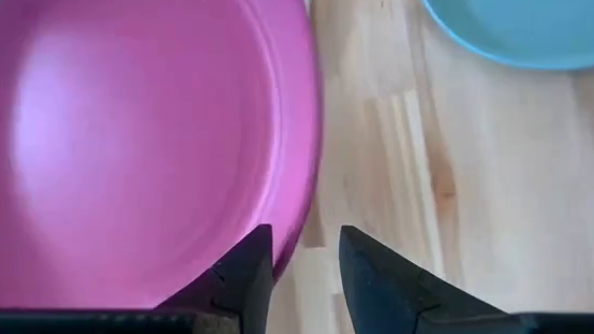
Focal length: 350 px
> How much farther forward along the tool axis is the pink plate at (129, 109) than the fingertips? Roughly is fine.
Looks like 0.05 metres.
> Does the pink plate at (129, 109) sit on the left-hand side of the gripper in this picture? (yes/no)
yes
